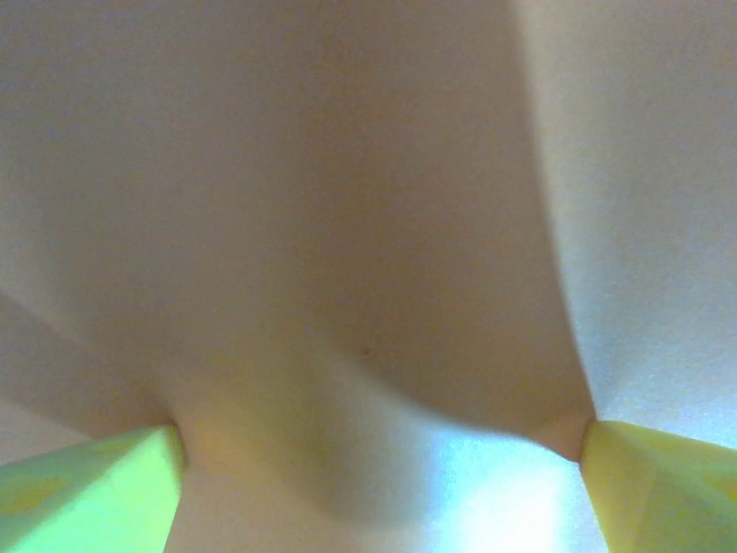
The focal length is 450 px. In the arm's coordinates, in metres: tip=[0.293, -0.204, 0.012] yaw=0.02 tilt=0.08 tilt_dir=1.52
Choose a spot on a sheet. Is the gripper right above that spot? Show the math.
Sheet: pixel (347, 207)
Spot straight below the gripper: (380, 447)
Offset right in the image ~ -0.005 m
Offset up in the image ~ 0.051 m
Image right, in the arm's axes = (cos(yaw), sin(yaw)) = (cos(0.02), sin(0.02)) = (1.000, 0.020)
Image up, in the arm's axes = (-sin(yaw), cos(yaw)) = (-0.020, 1.000)
Move = offset right * image right + offset up * image up = -0.005 * (1.000, 0.020) + 0.051 * (-0.020, 1.000) = (-0.006, 0.051) m
Target = tip + move = (0.293, -0.204) + (-0.006, 0.051) = (0.287, -0.153) m
Distance to move = sqrt((-0.006)**2 + 0.051**2) = 0.051 m
Lined up (within 0.02 m)? 0.051 >= 0.02, so no
